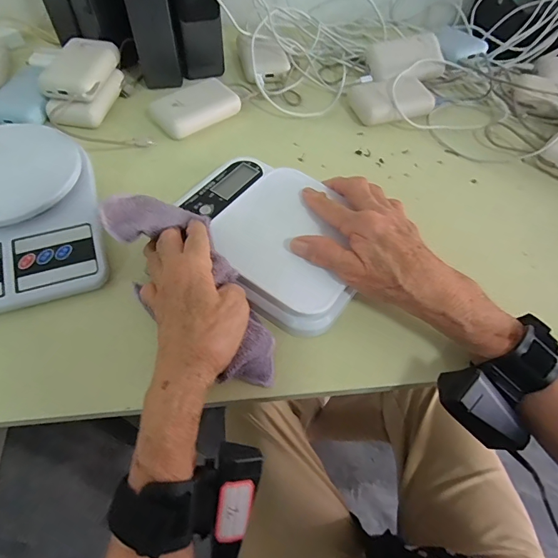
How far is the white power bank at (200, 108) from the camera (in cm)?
46.6
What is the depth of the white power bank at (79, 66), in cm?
46.4
